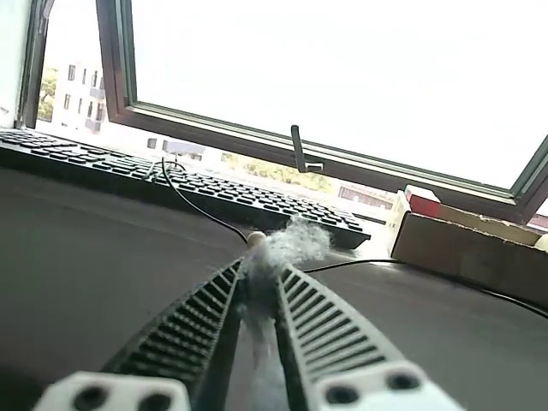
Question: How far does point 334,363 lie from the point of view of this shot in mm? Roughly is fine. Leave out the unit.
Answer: 85

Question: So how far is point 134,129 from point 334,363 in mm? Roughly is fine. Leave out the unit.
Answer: 829

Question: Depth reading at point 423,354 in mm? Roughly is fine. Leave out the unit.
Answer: 419

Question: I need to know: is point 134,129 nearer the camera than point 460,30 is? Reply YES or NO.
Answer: NO

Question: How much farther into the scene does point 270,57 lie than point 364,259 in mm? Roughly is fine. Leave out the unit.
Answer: 325

